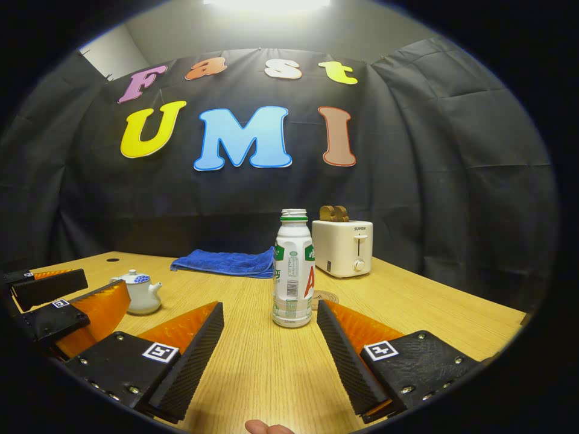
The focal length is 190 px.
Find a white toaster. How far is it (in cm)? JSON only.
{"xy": [342, 239], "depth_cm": 44.0}
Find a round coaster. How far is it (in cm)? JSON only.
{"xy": [320, 294], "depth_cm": 36.7}
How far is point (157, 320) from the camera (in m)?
0.23
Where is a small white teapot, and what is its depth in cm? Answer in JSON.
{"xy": [146, 302], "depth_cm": 24.4}
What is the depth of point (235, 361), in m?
0.16
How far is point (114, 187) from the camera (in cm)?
59.4
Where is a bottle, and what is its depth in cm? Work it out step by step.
Location: (294, 248)
Endpoints: (274, 268), (314, 268)
Apparent size = 314 − 274 = 40 px
Physical size ≈ 5.4 cm
Distance from the camera = focal length × physical size / apparent size = 190 × 5.4 / 40 = 25.6 cm
